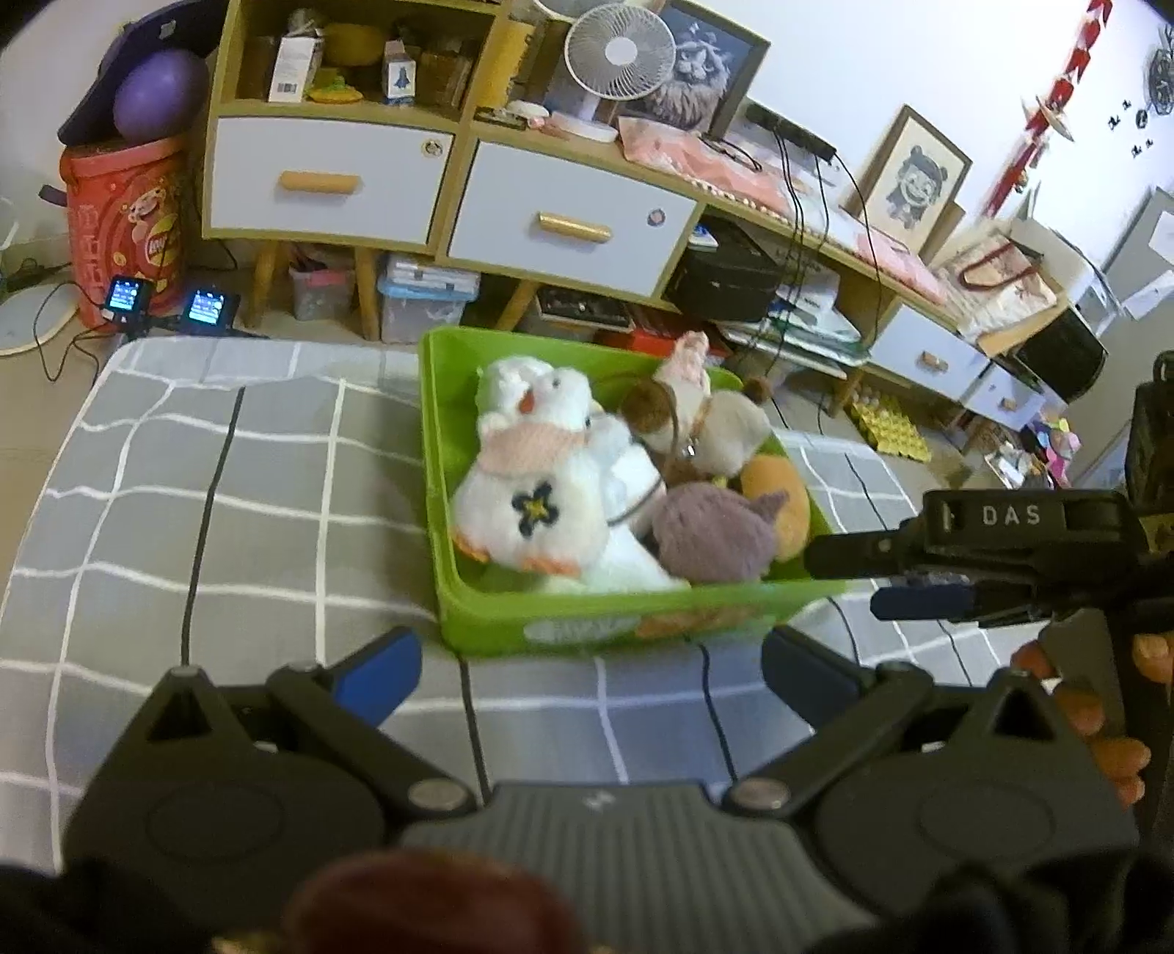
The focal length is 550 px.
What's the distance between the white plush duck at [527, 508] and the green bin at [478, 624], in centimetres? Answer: ~5.2 centimetres
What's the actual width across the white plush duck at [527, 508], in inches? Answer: My estimate is 2.3 inches.
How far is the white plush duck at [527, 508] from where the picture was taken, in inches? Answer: Roughly 8.8 inches from the viewpoint.
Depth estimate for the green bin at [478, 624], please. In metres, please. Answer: 0.217 metres.
